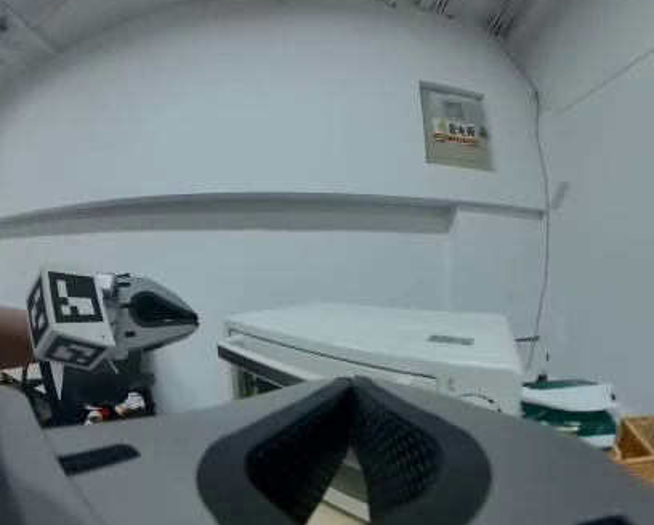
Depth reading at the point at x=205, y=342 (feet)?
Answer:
4.2
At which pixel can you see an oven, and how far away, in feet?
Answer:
x=385, y=339, 0.9 feet
